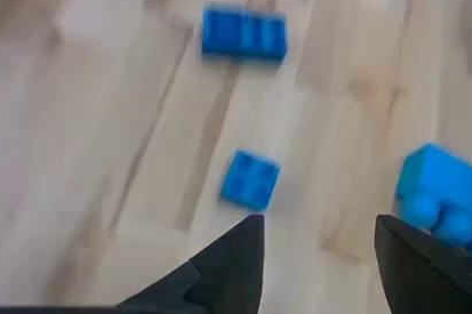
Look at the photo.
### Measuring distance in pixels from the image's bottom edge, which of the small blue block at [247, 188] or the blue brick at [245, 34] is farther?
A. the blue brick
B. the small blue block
A. the blue brick

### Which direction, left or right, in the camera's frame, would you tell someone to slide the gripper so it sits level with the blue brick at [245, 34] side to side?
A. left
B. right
A. left

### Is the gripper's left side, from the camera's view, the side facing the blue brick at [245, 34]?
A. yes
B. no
A. yes

